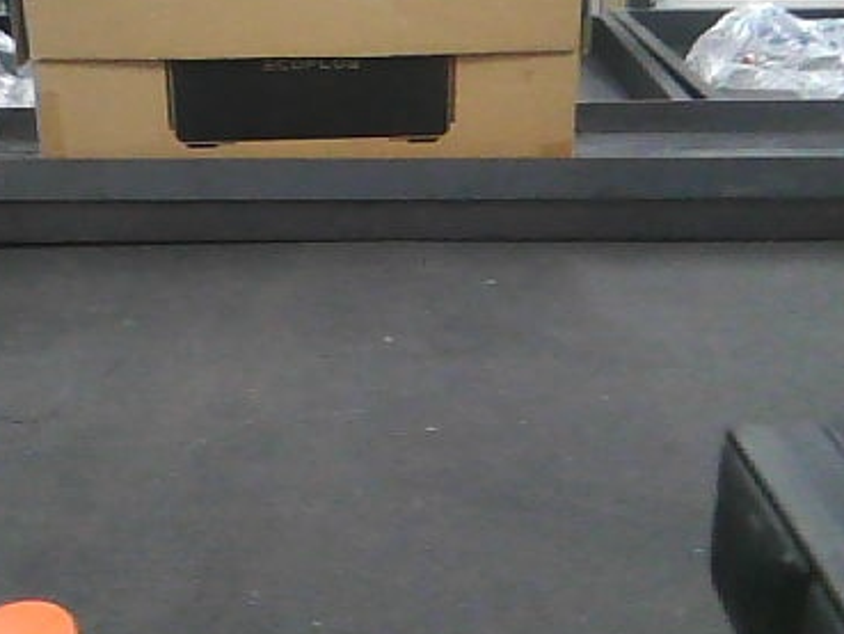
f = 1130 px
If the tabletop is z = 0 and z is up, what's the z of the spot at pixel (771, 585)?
Relative to the tabletop, the height of the spot at pixel (771, 585) is 32.9 centimeters.
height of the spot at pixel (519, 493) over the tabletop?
The spot at pixel (519, 493) is 0.0 centimeters above the tabletop.
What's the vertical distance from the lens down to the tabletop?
The lens's height over the tabletop is 39.1 centimeters.
